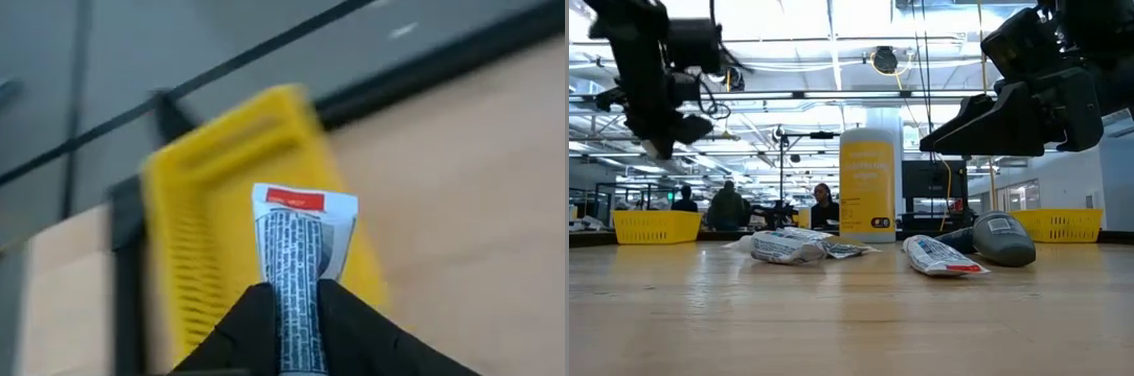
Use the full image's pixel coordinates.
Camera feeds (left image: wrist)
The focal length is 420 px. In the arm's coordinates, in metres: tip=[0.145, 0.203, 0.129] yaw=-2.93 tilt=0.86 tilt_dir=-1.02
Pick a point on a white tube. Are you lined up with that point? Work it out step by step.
White tube: at (300, 261)
Where the gripper would land, going straight down: (296, 295)
Gap right in the picture ≈ 0.005 m
Gap up in the picture ≈ 0.005 m
Picture right, in the arm's axes = (cos(yaw), sin(yaw)) = (cos(-2.93), sin(-2.93)) = (-0.978, -0.210)
Picture up, in the arm's axes = (-sin(yaw), cos(yaw)) = (0.210, -0.978)
Move = gap right × picture right + gap up × picture up = 0.005 × (-0.978, -0.210) + 0.005 × (0.210, -0.978) = (-0.004, -0.006) m
Goal = tip + move = (0.145, 0.203) + (-0.004, -0.006) = (0.141, 0.197) m
Length of the move = √((-0.004)² + (-0.006)²) = 0.007 m
Lined up (within 0.02 m)? 0.007 < 0.02, so yes
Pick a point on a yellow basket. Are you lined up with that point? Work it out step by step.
Yellow basket: at (218, 231)
Where the gripper would land, going straight down: (296, 295)
Gap right in the picture ≈ -0.093 m
Gap up in the picture ≈ 0.091 m
Picture right, in the arm's axes = (cos(yaw), sin(yaw)) = (cos(-2.93), sin(-2.93)) = (-0.978, -0.210)
Picture up, in the arm's axes = (-sin(yaw), cos(yaw)) = (0.210, -0.978)
Move = gap right × picture right + gap up × picture up = -0.093 × (-0.978, -0.210) + 0.091 × (0.210, -0.978) = (0.110, -0.069) m
Goal = tip + move = (0.145, 0.203) + (0.110, -0.069) = (0.255, 0.134) m
Length of the move = √(0.110² + (-0.069)²) = 0.130 m
Lined up (within 0.02 m)? 0.130 ≥ 0.02, so no
